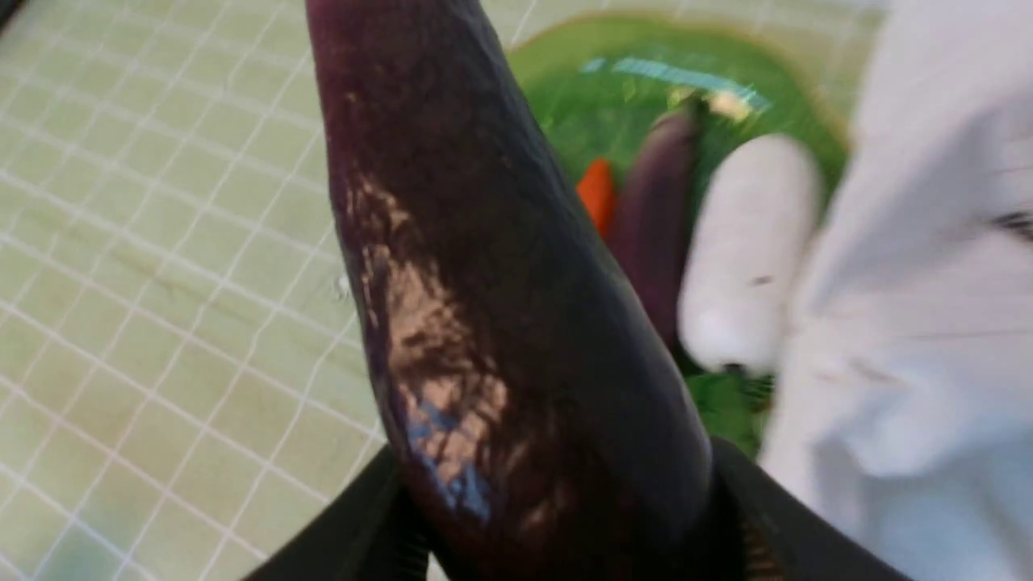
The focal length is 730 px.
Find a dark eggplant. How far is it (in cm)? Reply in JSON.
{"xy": [546, 436], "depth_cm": 7.9}
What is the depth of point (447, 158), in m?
0.09
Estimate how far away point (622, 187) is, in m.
0.41
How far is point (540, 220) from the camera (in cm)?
9.2
